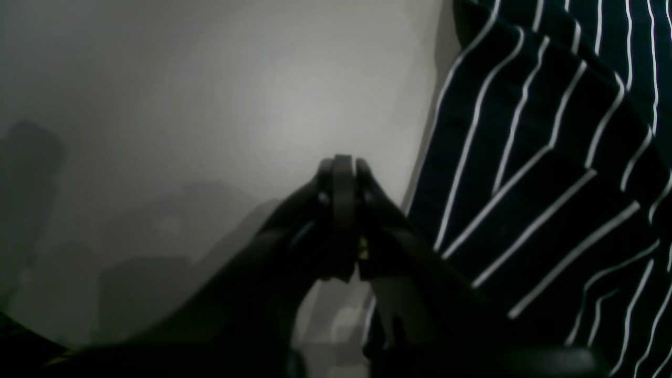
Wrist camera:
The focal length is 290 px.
What's the depth to the spot at (539, 48)? Use a full sentence. The spot at (539, 48) lies at roughly 18.1 centimeters from the camera.
Is the spot at (401, 171) less than 34 centimeters out from the lens? yes
Tell me if the spot at (417, 153) is nearer to the camera than 8.6 centimeters. no
How far back from the lens is the spot at (103, 66)? Use a full sentence. The spot at (103, 66) sits 18.4 centimeters from the camera.
What is the distance between the camera and the spot at (355, 358)? Use a full sentence. The spot at (355, 358) has a depth from the camera of 16.8 centimeters.
How far is the spot at (464, 28) from me, looking through this camera? Use a full sentence. The spot at (464, 28) has a depth from the camera of 19.1 centimeters.
